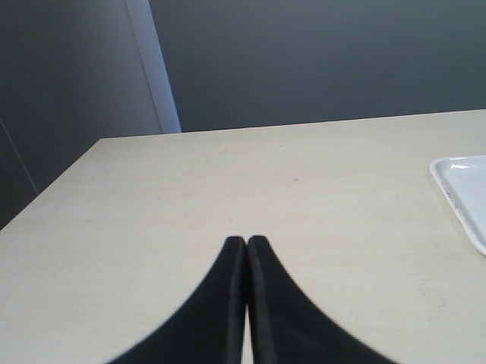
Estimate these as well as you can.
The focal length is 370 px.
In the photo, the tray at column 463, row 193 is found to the right of the gripper.
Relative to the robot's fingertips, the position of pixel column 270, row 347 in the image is lower.
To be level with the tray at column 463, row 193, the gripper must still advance 0.310 metres.
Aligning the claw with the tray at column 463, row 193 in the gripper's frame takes 0.264 metres to the right and 0.119 metres down.
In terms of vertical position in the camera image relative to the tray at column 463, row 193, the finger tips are further down.
